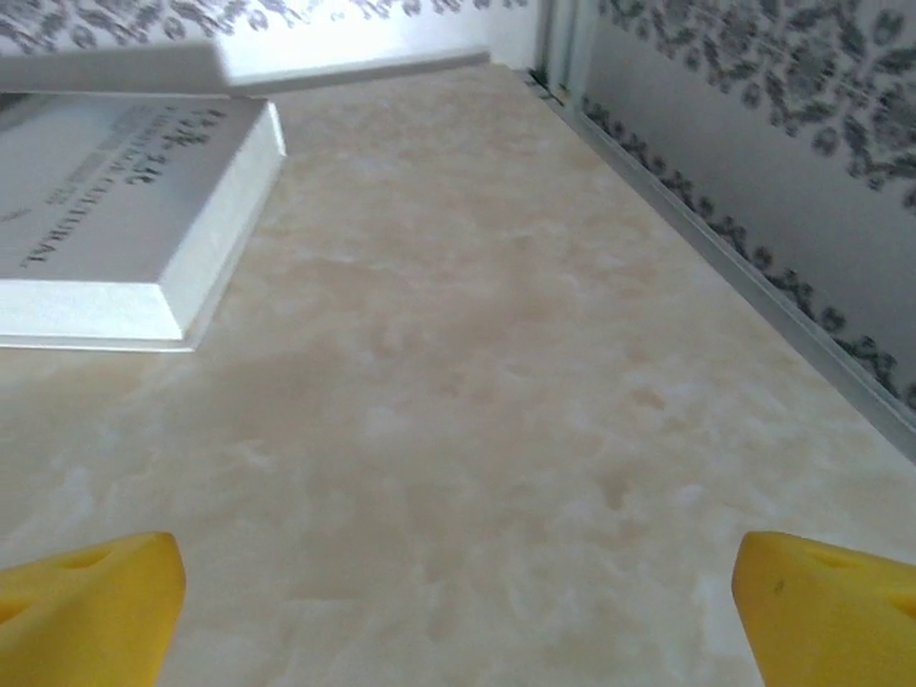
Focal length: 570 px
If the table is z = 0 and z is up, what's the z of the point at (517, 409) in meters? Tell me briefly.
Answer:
It's 0.000 metres up.
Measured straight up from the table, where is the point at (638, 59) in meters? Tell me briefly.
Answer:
Its height is 0.024 metres.
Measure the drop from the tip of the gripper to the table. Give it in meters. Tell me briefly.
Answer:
I'd estimate 0.093 metres.
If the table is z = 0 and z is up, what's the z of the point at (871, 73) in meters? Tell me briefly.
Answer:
Its height is 0.081 metres.
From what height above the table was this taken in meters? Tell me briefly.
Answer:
The camera is at 0.186 metres.
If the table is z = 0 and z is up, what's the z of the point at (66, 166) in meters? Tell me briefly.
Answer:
It's 0.041 metres up.
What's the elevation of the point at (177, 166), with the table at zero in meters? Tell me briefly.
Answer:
Its height is 0.041 metres.
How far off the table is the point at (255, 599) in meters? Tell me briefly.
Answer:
Its height is 0.000 metres.
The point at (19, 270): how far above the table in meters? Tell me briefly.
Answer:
It's 0.041 metres up.
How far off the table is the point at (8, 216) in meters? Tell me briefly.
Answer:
Its height is 0.041 metres.
